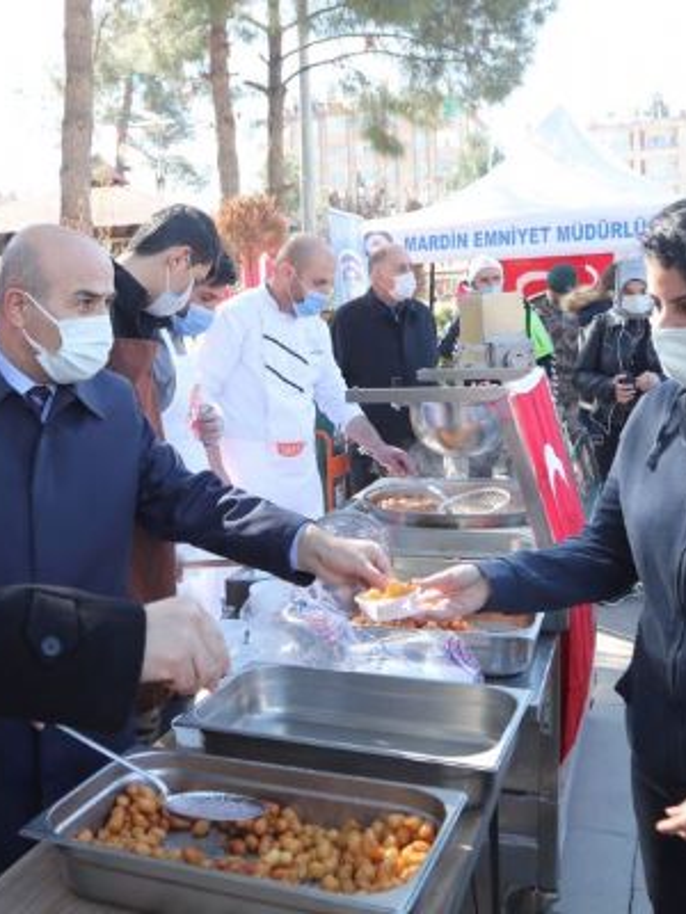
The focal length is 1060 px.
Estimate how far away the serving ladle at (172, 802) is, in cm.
156.0
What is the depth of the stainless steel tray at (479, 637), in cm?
228.1
